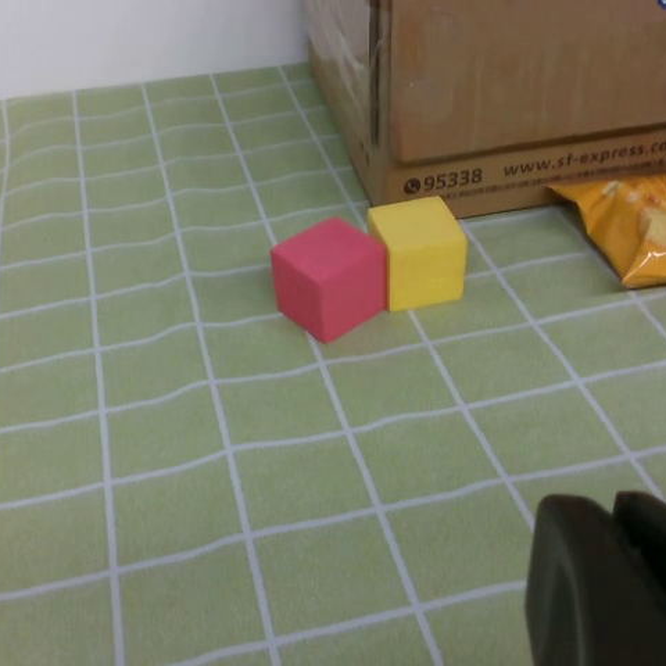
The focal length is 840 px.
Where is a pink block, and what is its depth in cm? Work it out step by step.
Position in the image: (328, 269)
Endpoints: (279, 306), (384, 249)
Size in the image = sqrt((384 - 279)**2 + (306 - 249)**2) = 119 px
True size ~ 5.8 cm
Distance = focal length * true size / size in the image = 840 * 5.8 / 119 = 40.9 cm
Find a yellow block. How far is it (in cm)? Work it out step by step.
Position in the image: (421, 232)
Endpoints: (411, 201), (432, 303)
Size in the image = sqrt((432 - 411)**2 + (303 - 201)**2) = 104 px
True size ~ 5.0 cm
Distance = focal length * true size / size in the image = 840 * 5.0 / 104 = 40.4 cm
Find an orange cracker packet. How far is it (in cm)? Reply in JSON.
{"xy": [652, 225], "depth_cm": 40.0}
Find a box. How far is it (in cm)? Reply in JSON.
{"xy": [476, 103], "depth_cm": 40.7}
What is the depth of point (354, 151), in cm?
49.6
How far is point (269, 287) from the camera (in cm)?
42.9
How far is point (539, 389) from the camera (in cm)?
35.7
